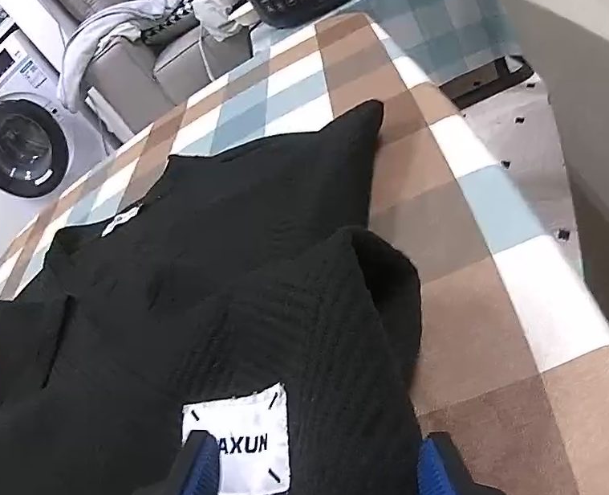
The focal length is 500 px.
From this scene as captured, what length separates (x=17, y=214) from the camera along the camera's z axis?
7.718 ft

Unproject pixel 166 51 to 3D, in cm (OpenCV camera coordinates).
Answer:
(-54.8, -80.2, 181.9)

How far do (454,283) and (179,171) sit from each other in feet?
1.069

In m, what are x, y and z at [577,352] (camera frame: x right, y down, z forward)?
(0.106, 0.038, 0.167)

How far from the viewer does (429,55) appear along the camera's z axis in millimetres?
1061

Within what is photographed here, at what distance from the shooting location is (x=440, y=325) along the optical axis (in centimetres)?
21.0

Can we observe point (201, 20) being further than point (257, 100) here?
Yes

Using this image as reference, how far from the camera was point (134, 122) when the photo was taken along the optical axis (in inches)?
73.05

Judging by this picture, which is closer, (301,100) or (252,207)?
(252,207)

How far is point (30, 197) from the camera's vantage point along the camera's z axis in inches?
84.97

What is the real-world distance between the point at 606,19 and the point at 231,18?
156.3 cm

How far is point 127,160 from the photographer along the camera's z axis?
0.670m

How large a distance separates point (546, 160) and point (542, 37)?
682 millimetres

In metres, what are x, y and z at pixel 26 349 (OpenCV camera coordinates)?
(-0.252, 0.084, 0.387)

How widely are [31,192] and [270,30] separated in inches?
62.62

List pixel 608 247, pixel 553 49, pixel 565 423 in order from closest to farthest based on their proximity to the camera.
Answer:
pixel 565 423, pixel 553 49, pixel 608 247

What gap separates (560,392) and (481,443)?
3.6 cm

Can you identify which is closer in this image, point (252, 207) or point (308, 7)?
point (252, 207)

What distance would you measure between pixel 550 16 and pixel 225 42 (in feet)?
5.227

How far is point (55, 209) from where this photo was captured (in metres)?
0.738

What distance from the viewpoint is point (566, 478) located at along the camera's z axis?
0.138m

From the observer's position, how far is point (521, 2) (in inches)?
11.17

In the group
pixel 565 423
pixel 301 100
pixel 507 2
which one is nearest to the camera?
pixel 565 423
